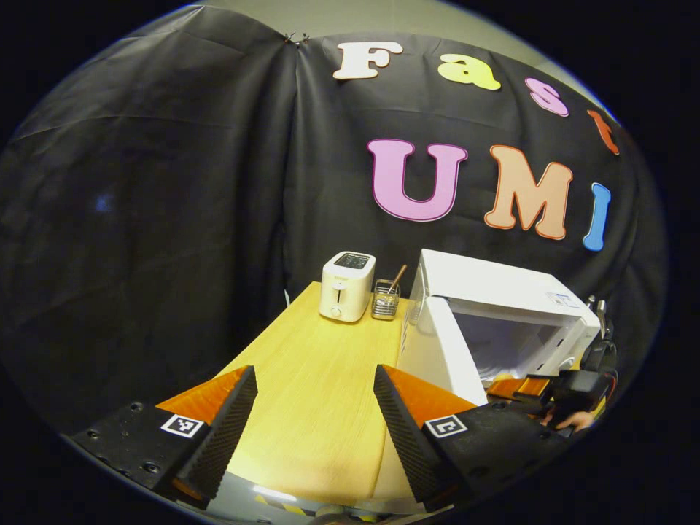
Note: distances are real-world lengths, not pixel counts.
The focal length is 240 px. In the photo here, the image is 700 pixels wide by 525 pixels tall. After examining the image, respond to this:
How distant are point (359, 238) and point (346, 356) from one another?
478mm

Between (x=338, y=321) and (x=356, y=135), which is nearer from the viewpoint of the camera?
(x=338, y=321)

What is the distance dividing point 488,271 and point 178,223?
27.01 inches

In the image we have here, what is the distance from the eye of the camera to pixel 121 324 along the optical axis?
0.876ft

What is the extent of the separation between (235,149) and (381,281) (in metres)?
0.616

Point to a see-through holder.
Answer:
(386, 299)

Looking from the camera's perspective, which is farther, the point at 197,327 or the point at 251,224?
the point at 251,224

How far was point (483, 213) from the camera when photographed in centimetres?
64.9

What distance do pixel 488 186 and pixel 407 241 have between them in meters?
0.362

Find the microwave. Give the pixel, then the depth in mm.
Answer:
(507, 305), 305 mm

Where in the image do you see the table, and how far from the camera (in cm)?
(318, 408), 32.9 cm

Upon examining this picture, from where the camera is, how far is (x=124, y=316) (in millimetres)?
276

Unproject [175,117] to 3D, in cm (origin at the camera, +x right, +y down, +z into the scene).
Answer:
(-37.9, -39.1, 31.5)

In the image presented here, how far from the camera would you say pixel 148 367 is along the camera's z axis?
0.316 m

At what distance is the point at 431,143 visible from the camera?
64.4 cm

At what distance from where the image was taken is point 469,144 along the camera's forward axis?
0.606m

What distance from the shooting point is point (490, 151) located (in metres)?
0.587

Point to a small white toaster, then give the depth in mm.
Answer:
(347,285), 568 mm

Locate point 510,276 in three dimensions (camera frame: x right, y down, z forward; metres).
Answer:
(0.356, 0.032, 0.423)

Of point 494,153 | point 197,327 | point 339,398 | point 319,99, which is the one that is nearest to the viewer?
point 339,398

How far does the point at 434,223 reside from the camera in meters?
0.724
